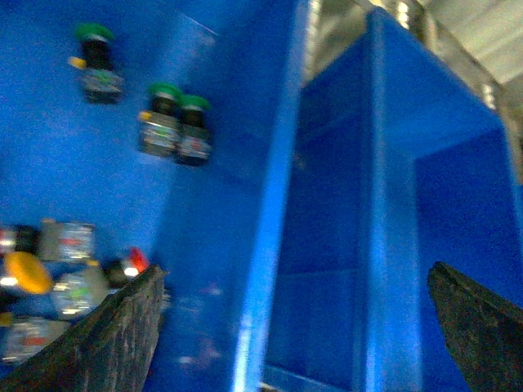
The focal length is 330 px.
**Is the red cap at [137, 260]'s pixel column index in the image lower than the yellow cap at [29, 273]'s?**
No

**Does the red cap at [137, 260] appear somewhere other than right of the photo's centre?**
Yes

